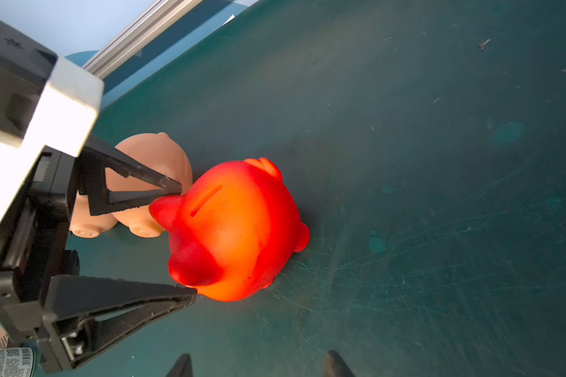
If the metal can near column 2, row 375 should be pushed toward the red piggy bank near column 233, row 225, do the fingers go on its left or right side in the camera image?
Left
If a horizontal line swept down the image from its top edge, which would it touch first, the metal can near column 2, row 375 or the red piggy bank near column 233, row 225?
The red piggy bank
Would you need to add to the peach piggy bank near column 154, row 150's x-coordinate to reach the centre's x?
Yes
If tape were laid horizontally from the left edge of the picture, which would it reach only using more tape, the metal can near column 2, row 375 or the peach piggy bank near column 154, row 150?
The peach piggy bank
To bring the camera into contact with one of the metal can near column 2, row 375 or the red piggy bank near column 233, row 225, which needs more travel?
The metal can
